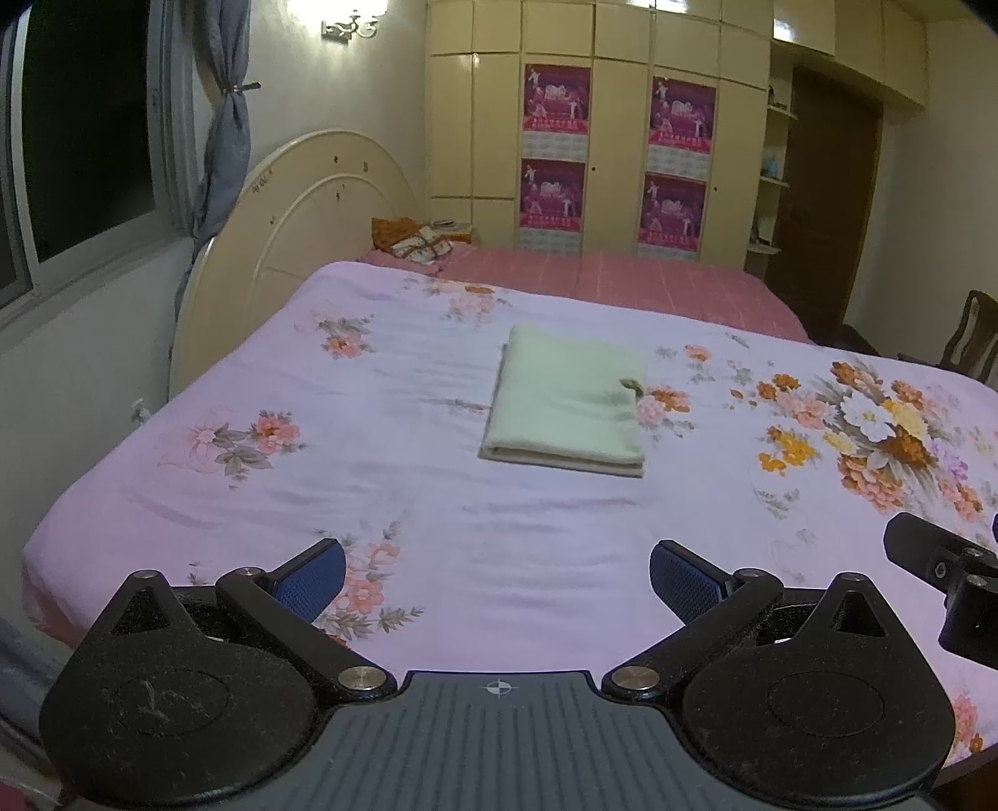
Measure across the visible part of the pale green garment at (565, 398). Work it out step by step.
True size: about 18.4 cm
Edge pixels: (497, 390), (635, 407)
Apparent size = sqrt((635 - 497)^2 + (407 - 390)^2) = 139 px
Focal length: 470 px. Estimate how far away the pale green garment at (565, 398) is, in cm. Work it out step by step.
Distance = focal length * true size / apparent size = 470 * 18.4 / 139 = 62.2 cm
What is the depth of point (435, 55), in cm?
207.4
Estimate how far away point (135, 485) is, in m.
0.418
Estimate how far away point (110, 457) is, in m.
0.446
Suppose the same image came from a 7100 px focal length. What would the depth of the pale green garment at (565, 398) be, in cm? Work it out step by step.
Distance = focal length * true size / apparent size = 7100 * 18.4 / 139 = 939.9 cm
